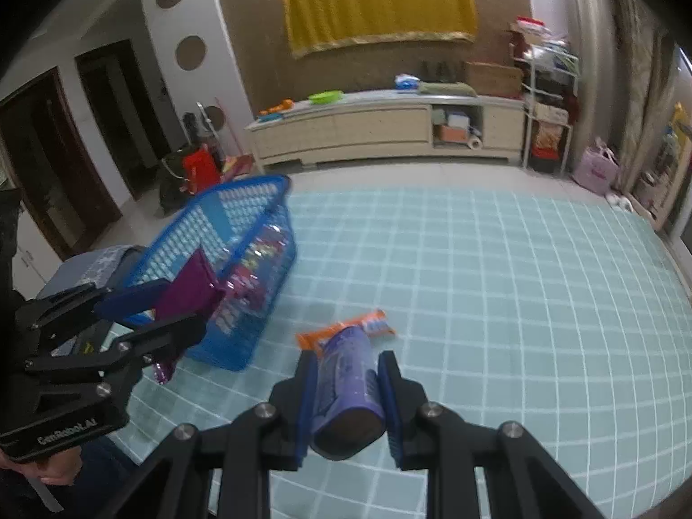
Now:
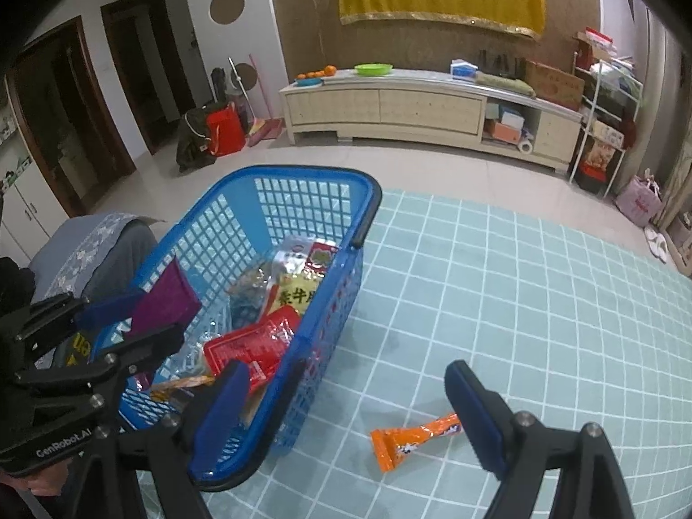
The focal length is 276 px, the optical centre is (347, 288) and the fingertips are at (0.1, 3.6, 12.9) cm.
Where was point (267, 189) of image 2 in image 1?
[228, 198]
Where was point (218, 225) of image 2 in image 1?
[196, 228]
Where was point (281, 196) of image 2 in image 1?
[237, 202]
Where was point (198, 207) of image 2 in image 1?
[177, 219]
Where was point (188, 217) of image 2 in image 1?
[171, 226]
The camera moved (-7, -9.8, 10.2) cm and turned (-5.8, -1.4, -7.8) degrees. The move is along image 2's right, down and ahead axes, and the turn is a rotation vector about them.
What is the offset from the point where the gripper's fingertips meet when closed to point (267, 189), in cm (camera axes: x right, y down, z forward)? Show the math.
Same point in image 1: (228, 198)
Lens distortion: too large to triangulate
Depth by eye ≈ 27.2 cm
Right of the camera ≈ -8.5 cm
Down from the camera ≈ -10.5 cm
Offset = (right, down, depth) − fingertips = (-8.5, -10.5, 27.2) − (0.1, 3.6, 12.9) = (-8.6, -14.1, 14.3) cm
If I closed now, would that point be between the fingertips? no
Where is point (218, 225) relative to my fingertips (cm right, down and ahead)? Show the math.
Same point in image 1: (196, 228)
Lens distortion: too large to triangulate
Depth by eye ≈ 26.6 cm
Right of the camera ≈ -13.7 cm
Down from the camera ≈ -6.6 cm
Offset = (right, down, depth) − fingertips = (-13.7, -6.6, 26.6) − (0.1, 3.6, 12.9) = (-13.8, -10.2, 13.7) cm
If I closed now, would that point be between the fingertips? no
